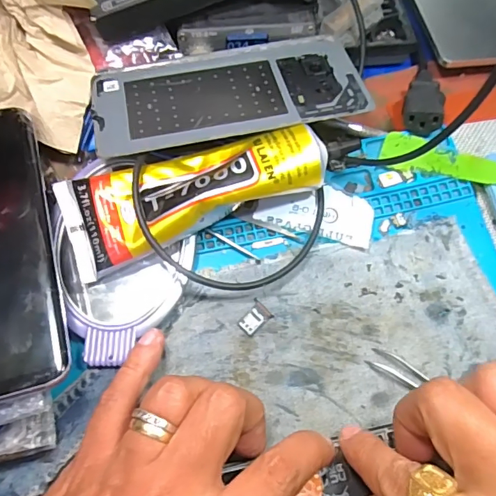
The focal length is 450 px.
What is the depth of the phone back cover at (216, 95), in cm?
27.1
